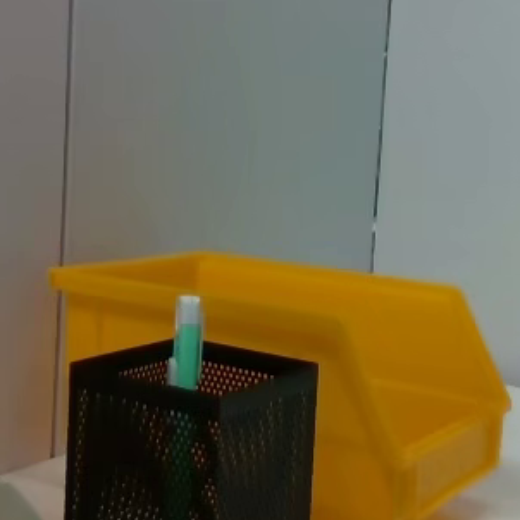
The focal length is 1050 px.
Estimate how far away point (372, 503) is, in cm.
48.0
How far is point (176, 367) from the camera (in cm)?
44.4
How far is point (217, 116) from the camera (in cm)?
73.6
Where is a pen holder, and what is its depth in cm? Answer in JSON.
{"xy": [188, 493], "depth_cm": 37.6}
